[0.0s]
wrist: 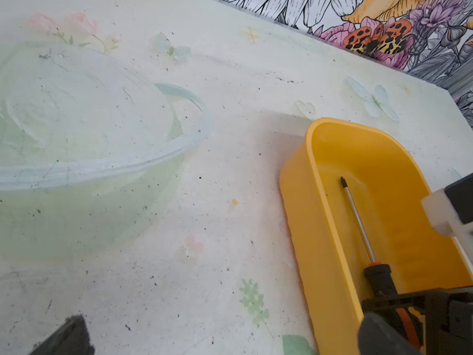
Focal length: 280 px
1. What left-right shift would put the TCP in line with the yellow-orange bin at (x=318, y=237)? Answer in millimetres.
For the yellow-orange bin at (x=318, y=237): 80 mm to the right.
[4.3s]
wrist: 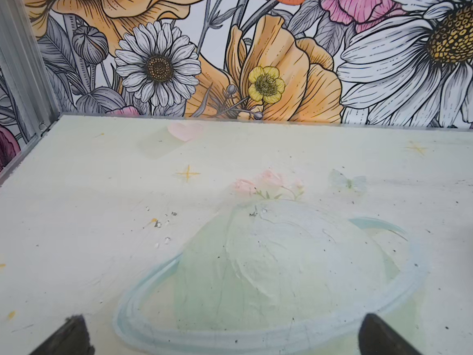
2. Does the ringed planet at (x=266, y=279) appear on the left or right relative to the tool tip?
Hmm, right.
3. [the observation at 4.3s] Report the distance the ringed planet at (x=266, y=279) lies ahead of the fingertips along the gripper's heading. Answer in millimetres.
Roughly 112 mm.
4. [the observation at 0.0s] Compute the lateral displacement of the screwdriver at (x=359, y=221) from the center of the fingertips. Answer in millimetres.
Close to 159 mm to the right.
